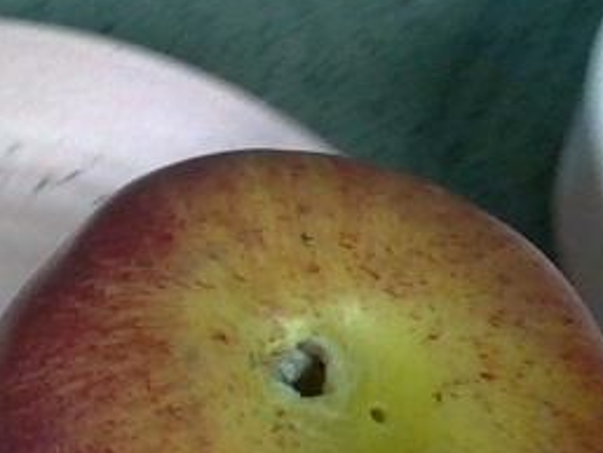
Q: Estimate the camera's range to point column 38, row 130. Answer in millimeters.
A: 188mm
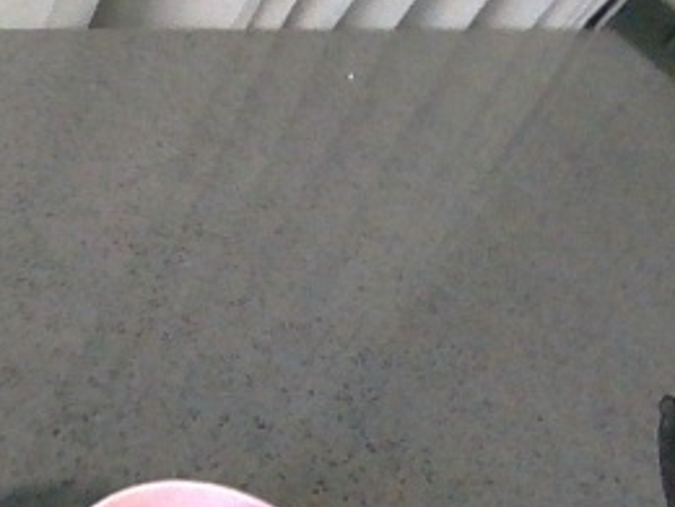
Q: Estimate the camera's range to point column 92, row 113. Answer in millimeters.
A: 530mm
